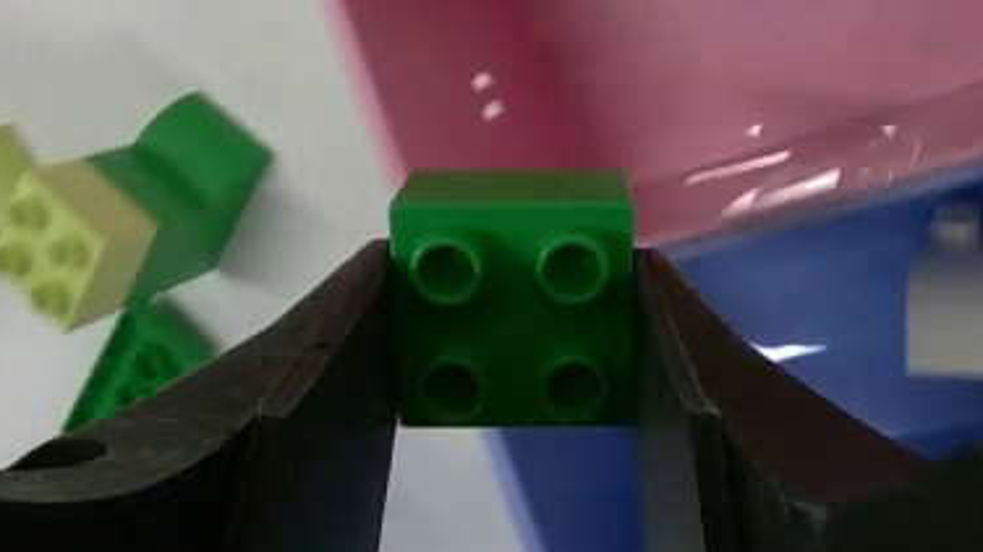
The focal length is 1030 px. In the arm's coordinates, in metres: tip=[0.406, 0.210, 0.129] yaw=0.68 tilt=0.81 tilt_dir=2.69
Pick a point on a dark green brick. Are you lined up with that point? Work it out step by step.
Dark green brick: pixel (511, 296)
Going straight down, the gripper lands at: (515, 270)
Gap right in the image ~ 0.008 m
Gap up in the image ~ 0.002 m
Image right, in the arm's axes = (cos(yaw), sin(yaw)) = (cos(0.68), sin(0.68)) = (0.778, 0.629)
Image up, in the arm's axes = (-sin(yaw), cos(yaw)) = (-0.629, 0.778)
Move = gap right * image right + gap up * image up = 0.008 * (0.778, 0.629) + 0.002 * (-0.629, 0.778) = (0.005, 0.007) m
Goal = tip + move = (0.406, 0.210) + (0.005, 0.007) = (0.411, 0.217) m
Length of the move = sqrt(0.005**2 + 0.007**2) = 0.009 m
Lined up (within 0.02 m)? 0.009 < 0.02, so yes
